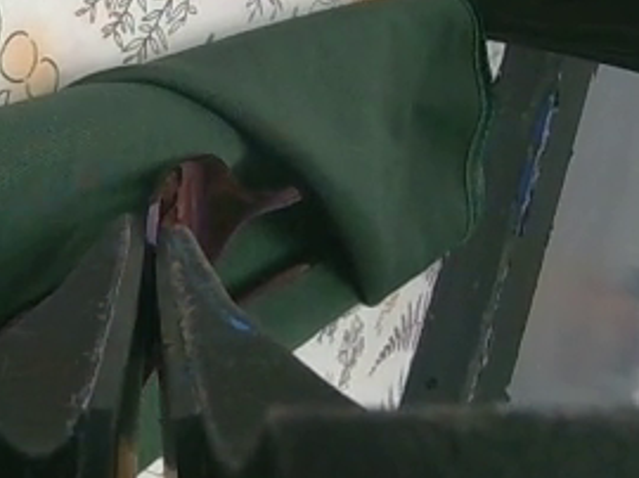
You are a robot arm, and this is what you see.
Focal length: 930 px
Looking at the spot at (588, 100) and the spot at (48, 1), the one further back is the spot at (588, 100).
